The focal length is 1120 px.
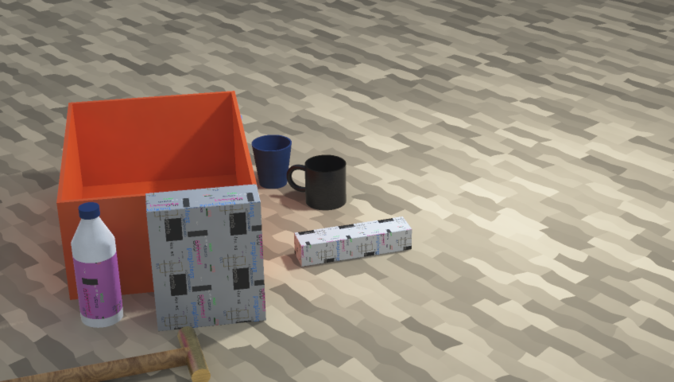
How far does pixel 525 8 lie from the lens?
3.042 metres

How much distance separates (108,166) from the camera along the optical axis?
208.4 centimetres

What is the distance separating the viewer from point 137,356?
1.565 m

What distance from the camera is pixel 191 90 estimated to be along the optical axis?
253.1 cm

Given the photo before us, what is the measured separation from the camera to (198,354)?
156.8 cm

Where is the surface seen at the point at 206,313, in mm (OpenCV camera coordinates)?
(-194, 182, 1667)

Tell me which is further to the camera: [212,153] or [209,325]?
[212,153]

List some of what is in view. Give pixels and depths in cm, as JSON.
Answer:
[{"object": "box", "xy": [352, 241], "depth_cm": 183.7}, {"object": "cup", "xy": [272, 160], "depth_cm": 204.8}]

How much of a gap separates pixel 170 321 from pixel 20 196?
0.559 metres

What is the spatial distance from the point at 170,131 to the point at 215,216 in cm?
51.6

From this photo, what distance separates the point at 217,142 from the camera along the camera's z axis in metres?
2.099

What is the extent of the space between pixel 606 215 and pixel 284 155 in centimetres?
58.6

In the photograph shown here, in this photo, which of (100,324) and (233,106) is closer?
(100,324)

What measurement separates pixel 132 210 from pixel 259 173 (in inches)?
16.54

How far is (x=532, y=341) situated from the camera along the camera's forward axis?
5.357 ft

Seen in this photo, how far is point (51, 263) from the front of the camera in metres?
1.850

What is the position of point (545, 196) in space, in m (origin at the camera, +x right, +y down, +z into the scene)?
(0.381, 0.009, 2.046)

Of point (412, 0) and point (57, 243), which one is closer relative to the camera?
point (57, 243)
